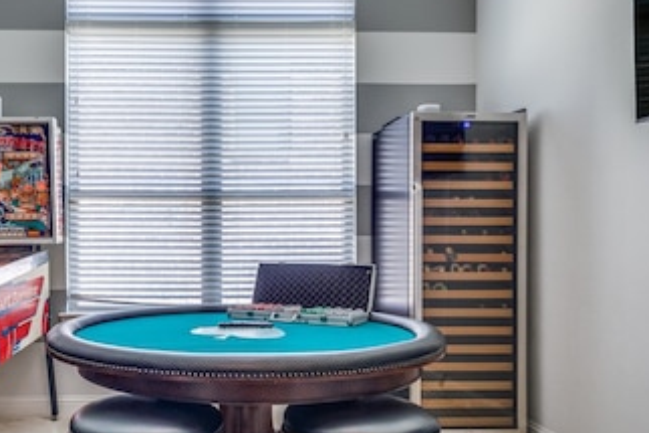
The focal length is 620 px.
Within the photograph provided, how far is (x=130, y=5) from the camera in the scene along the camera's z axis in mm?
3778

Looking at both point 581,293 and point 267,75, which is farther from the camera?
point 267,75

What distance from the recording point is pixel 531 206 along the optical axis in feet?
12.0

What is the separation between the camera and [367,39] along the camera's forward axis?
4.09 meters

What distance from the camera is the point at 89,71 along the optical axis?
3.72 meters

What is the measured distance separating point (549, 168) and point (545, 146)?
125 millimetres

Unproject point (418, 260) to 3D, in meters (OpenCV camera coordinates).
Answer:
(0.46, 0.23, 3.37)

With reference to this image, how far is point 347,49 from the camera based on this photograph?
405cm

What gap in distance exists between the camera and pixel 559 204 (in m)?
3.41

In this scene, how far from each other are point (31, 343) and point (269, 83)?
84.2 inches

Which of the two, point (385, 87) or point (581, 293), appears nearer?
point (581, 293)

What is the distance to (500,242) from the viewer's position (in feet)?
11.5

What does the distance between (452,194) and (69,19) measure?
2.50 meters

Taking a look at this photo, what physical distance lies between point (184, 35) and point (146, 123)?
1.98 ft

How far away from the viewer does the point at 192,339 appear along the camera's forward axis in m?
1.96

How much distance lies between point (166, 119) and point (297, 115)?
824 mm

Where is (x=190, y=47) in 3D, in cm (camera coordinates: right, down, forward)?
(-85, -106, 386)

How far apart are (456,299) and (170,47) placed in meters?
2.26

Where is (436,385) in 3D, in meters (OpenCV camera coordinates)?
(0.57, 0.90, 3.45)

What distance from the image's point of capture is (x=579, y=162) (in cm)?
325
